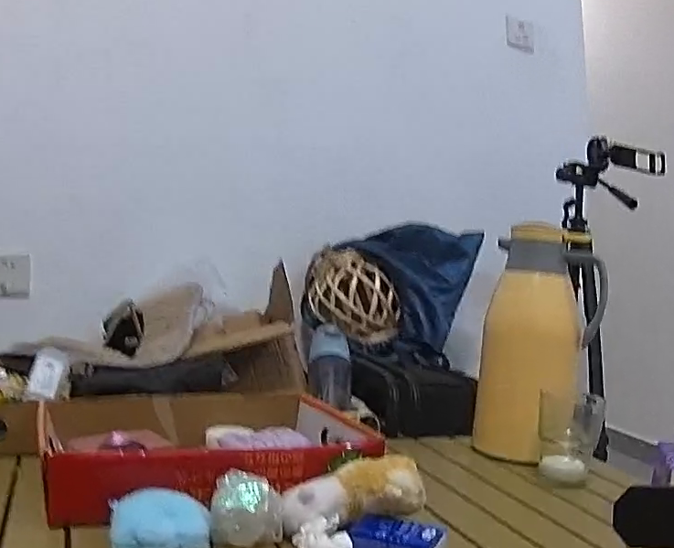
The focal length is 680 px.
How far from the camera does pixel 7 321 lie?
125.6 cm

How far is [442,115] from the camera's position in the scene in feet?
5.27

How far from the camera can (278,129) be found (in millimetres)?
1458

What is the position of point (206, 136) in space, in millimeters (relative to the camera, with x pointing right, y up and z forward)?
(-264, 293, 1400)

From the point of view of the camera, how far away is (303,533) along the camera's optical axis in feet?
1.75

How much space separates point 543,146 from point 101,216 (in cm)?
110.8

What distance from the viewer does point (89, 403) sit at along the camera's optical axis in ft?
2.44

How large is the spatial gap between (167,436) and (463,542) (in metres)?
0.38

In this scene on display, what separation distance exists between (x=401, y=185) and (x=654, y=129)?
1696 millimetres

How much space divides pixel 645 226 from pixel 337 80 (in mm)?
1746

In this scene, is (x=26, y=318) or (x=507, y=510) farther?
(x=26, y=318)

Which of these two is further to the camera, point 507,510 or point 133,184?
point 133,184

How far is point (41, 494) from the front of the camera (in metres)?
0.60

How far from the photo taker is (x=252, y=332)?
1.01 meters

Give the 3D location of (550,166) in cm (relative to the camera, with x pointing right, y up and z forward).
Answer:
(56.0, 29.8, 173.0)

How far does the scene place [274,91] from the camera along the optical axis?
1.46m

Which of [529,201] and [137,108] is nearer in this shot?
[137,108]

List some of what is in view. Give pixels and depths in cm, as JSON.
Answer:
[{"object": "blue plush", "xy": [159, 526], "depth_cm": 48.7}, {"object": "red box", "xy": [203, 480], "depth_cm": 57.5}, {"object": "orange-and-white plush", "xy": [358, 489], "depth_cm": 56.2}, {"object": "blue packet", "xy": [397, 542], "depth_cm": 51.1}, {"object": "pale shimmery ball", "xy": [246, 508], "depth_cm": 51.7}]
